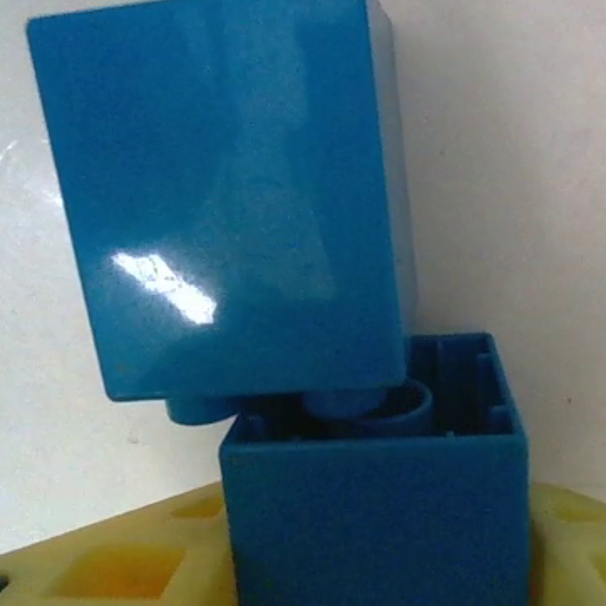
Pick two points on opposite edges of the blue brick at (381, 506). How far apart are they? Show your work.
Actual size: about 3.2 cm
Edges: (226, 511), (527, 503)
Size in the image = sqrt((527 - 226)^2 + (511 - 503)^2) = 301 px
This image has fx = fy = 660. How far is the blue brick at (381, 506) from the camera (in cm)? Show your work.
Depth = focal length * actual size / size in the image = 660 * 3.2 / 301 = 7.0 cm
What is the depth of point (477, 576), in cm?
7.0
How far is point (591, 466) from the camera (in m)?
0.099
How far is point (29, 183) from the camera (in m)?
0.096
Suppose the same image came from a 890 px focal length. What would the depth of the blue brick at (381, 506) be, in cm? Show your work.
Depth = focal length * actual size / size in the image = 890 * 3.2 / 301 = 9.5 cm
